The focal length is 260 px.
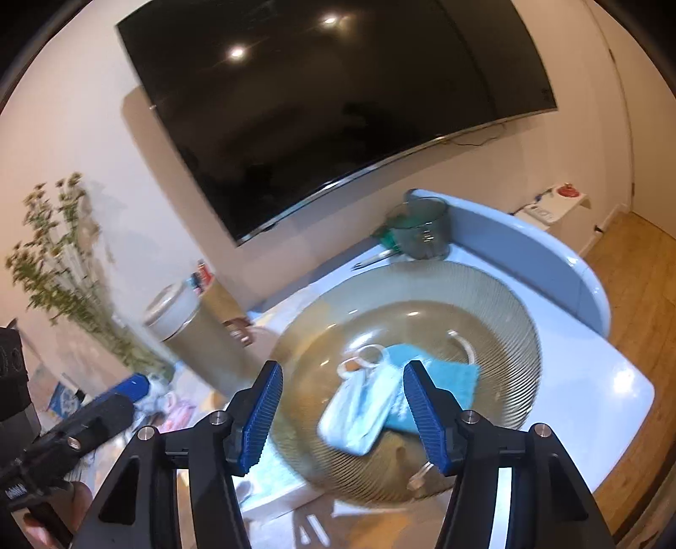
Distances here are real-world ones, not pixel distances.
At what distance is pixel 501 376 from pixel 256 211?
395 mm

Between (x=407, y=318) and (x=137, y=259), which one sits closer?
(x=407, y=318)

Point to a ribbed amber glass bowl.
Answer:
(499,296)

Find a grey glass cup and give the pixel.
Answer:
(423, 230)

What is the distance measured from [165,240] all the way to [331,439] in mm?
470

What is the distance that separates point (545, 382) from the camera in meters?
0.190

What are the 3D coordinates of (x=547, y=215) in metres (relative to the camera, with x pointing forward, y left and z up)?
(0.620, -0.679, 0.272)

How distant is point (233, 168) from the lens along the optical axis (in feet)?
1.088

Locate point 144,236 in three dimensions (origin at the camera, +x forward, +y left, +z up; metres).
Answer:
(0.403, 0.394, 0.124)

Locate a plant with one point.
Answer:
(64, 262)

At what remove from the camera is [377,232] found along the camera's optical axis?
1.832 feet

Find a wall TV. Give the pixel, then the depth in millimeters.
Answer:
(338, 106), 328 millimeters

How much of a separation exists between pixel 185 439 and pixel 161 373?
55.7 cm

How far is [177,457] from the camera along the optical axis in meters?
0.058

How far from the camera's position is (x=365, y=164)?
1.275 ft

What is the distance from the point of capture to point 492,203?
0.642 meters

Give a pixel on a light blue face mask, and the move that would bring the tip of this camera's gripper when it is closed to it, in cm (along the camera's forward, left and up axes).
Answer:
[363,412], offset (9.3, -2.0, -6.8)

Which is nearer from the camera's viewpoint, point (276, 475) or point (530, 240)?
point (276, 475)

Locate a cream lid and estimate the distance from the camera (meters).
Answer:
(173, 312), 0.210 meters

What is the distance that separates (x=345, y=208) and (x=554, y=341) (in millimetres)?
449

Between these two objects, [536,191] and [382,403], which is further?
[536,191]

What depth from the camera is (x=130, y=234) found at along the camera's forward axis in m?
0.388

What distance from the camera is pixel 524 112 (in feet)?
1.322
